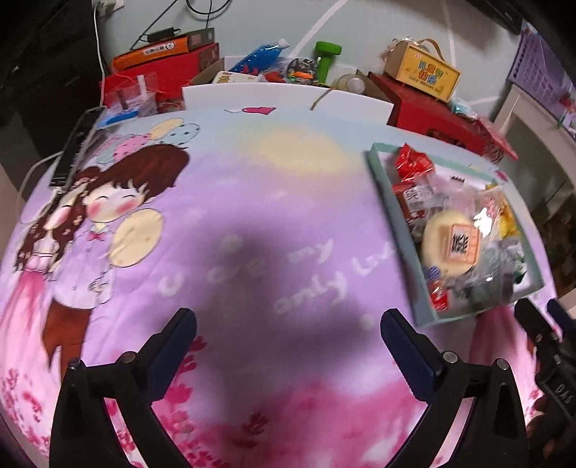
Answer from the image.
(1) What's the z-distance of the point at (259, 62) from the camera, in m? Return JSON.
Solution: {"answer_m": 0.433}
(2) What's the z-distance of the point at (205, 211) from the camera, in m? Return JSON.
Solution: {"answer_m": 0.203}
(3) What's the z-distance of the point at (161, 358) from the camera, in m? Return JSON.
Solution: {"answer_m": 0.066}
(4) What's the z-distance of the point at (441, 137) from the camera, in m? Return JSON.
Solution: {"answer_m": 0.404}
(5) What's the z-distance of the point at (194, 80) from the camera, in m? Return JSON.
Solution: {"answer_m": 0.338}
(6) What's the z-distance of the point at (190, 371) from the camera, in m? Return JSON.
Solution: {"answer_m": 0.132}
